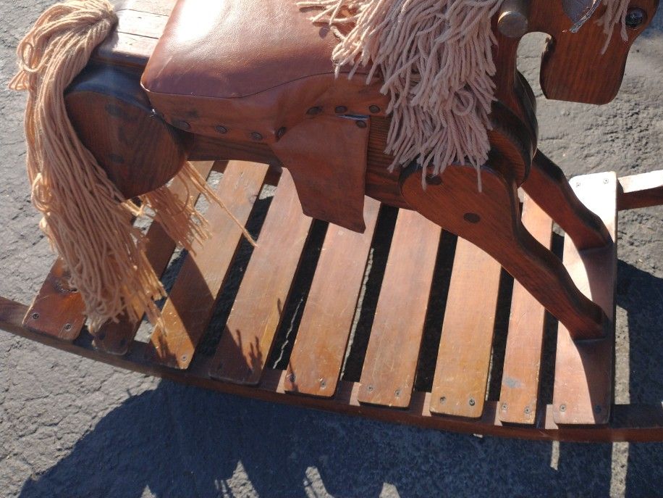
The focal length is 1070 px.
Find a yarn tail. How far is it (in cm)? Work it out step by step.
Pixel: (84, 183)
Edge pixels: (44, 12), (132, 320)
Span in the image = √((132 − 44)² + (320 − 12)²) = 320 px
Real span ≈ 37.2 cm
Distance from the camera = focal length × real span / span in the image = 1070 × 37.2 / 320 = 124.4 cm
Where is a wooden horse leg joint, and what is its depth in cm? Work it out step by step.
Pixel: (504, 236)
Edge pixels: (412, 168), (605, 333)
Span in the image = √((605 − 412)² + (333 − 168)²) = 254 px
Real span ≈ 29.2 cm
Distance from the camera = focal length × real span / span in the image = 1070 × 29.2 / 254 = 123.0 cm
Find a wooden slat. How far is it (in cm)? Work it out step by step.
Pixel: (598, 284)
Edge pixels: (580, 422), (601, 174)
Span in the image = √((601 − 580)² + (422 − 174)²) = 249 px
Real span ≈ 33.3 cm
Distance from the camera = focal length × real span / span in the image = 1070 × 33.3 / 249 = 143.1 cm
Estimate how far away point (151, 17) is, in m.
1.23
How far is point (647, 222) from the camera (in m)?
1.73
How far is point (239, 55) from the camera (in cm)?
112.0
